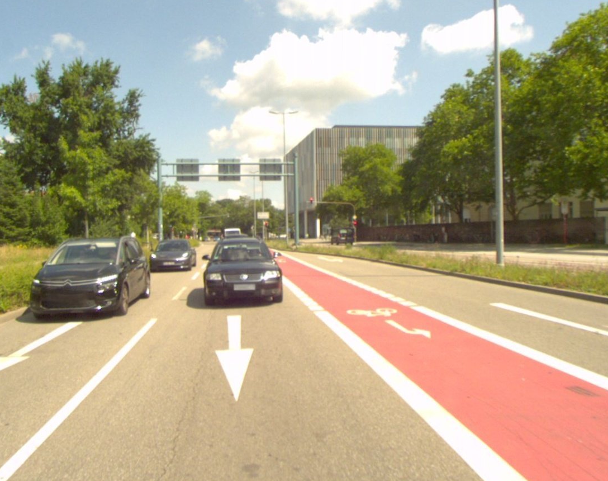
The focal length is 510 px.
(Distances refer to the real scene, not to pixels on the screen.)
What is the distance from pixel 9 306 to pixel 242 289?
494cm

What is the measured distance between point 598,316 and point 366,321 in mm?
3852

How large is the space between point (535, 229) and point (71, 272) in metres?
46.7

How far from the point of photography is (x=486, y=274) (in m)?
14.9

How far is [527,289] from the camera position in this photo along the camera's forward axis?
12.2 m

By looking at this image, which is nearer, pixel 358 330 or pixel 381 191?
pixel 358 330

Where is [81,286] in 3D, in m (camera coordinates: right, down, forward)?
(-4.23, 0.86, 9.17)

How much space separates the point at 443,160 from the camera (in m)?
47.0

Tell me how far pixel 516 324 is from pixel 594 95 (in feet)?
114

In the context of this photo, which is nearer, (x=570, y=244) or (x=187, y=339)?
(x=187, y=339)

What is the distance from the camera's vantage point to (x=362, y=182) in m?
80.2

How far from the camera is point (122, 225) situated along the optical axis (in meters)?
49.9

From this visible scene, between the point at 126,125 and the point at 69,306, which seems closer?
the point at 69,306

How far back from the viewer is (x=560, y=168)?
132 ft

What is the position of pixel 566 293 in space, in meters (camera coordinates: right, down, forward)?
(5.42, 1.11, 11.36)

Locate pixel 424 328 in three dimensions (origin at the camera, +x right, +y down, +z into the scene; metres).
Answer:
(1.89, 1.42, 8.47)

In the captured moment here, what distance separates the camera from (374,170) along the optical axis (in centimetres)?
7823

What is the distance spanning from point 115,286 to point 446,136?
43165 mm

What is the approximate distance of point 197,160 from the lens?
129 ft

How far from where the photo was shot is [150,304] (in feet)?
40.5

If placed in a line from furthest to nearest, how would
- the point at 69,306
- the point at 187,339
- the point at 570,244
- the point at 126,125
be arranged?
the point at 126,125 > the point at 570,244 > the point at 69,306 > the point at 187,339

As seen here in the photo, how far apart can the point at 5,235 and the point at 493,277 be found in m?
34.2

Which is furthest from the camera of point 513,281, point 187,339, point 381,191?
point 381,191
